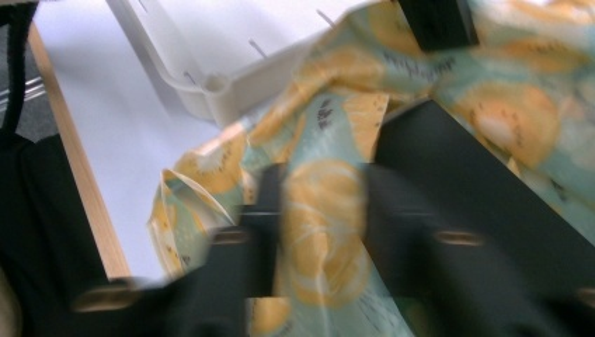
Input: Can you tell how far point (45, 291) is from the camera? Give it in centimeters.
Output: 21.2 cm
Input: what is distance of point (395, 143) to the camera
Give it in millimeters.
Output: 111 mm
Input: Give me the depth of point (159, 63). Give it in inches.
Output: 7.2 in
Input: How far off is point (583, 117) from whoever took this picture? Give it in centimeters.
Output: 12.4 cm
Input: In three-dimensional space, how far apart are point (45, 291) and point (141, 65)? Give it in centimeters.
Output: 17.5 cm
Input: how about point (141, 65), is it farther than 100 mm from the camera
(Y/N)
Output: Y
